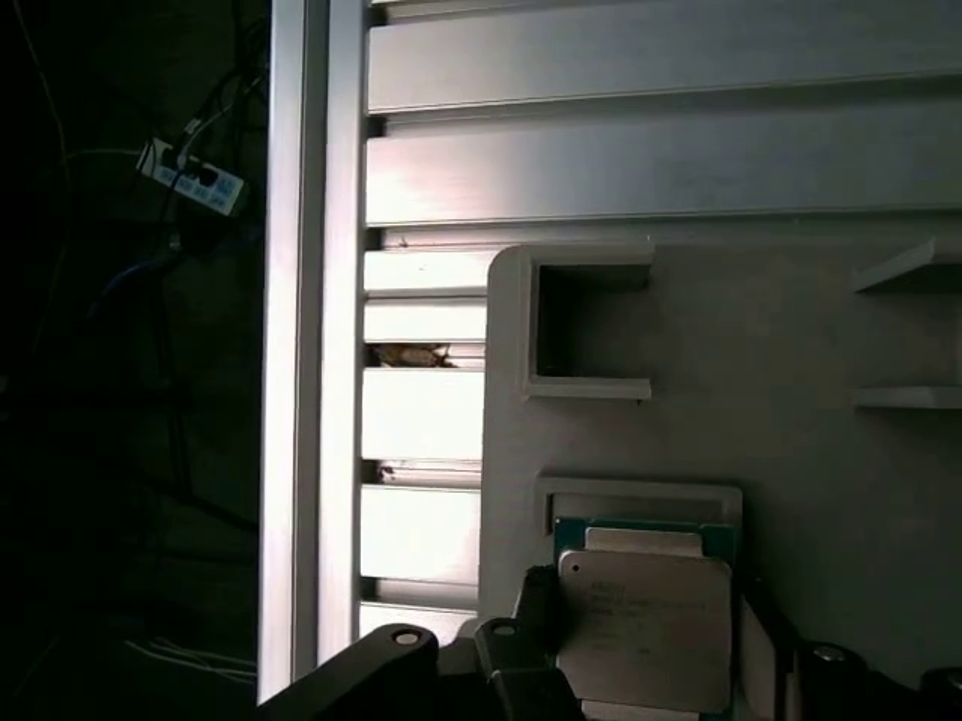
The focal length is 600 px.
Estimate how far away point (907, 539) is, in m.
0.154
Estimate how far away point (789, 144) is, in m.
0.169
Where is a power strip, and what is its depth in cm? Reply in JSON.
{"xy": [208, 187], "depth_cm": 109.7}
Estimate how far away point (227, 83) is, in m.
1.095
